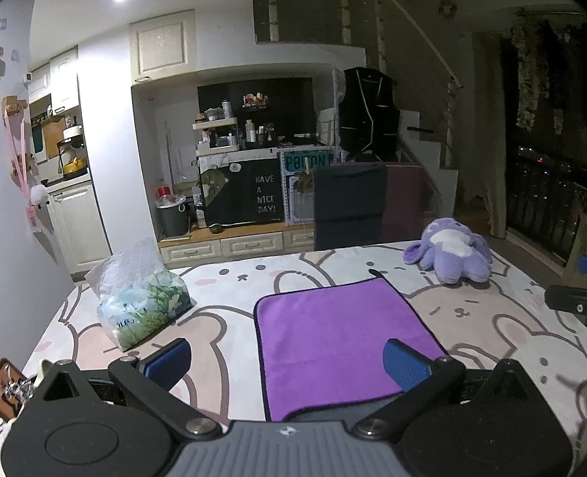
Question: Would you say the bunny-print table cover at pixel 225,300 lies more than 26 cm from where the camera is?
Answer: Yep

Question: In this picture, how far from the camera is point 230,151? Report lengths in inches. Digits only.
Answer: 82.3

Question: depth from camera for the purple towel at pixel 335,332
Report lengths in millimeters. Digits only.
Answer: 471

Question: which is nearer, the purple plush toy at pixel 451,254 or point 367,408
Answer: point 367,408

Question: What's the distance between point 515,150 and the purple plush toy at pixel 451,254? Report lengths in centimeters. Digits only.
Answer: 278.6

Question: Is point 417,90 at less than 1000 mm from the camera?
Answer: Nope

